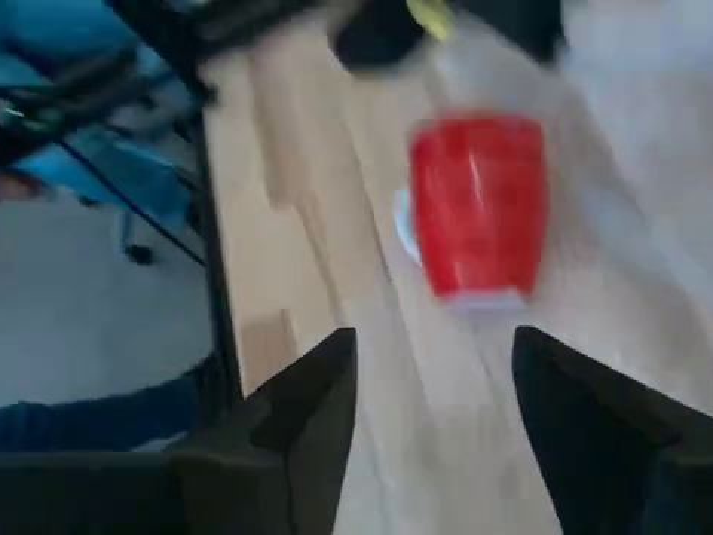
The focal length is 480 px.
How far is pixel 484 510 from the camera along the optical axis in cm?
28.5

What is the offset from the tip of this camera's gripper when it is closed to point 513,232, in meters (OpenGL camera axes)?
(0.069, 0.039, -0.159)

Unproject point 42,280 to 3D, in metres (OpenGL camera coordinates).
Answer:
(-1.015, -0.041, -1.644)

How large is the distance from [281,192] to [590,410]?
0.380m

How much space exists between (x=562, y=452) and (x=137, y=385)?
1446 millimetres

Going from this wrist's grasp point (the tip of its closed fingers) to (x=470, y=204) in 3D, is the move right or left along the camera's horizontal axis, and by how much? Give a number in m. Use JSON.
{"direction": "right", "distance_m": 0.045}

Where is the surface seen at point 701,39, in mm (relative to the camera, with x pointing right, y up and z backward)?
(247, 164, -325)

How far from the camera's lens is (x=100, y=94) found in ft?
1.783

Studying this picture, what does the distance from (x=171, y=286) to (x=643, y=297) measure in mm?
1334

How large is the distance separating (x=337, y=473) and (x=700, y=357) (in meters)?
0.273

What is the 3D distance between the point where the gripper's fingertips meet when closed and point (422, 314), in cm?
23.6

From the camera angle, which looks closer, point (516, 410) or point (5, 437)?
point (516, 410)

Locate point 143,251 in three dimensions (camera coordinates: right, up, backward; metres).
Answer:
(-0.628, 0.046, -1.484)

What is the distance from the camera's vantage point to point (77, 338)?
58.89 inches

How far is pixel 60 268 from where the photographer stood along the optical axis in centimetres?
163.0

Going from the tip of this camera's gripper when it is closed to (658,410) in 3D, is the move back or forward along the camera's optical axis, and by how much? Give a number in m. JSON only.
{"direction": "back", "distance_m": 0.043}

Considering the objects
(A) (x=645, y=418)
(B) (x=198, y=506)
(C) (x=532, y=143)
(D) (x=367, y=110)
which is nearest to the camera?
(B) (x=198, y=506)

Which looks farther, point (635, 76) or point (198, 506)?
point (635, 76)

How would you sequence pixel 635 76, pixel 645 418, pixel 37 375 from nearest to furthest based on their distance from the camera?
pixel 645 418 → pixel 635 76 → pixel 37 375

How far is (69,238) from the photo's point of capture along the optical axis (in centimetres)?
166.3

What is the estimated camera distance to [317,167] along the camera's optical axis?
16.56 inches

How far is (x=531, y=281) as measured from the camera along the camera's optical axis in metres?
0.280

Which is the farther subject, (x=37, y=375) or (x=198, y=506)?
(x=37, y=375)

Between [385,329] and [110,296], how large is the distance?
1.376 meters

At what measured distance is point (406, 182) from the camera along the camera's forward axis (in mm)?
382

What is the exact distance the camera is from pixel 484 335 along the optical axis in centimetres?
32.0

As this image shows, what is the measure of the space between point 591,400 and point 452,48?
39.8 cm
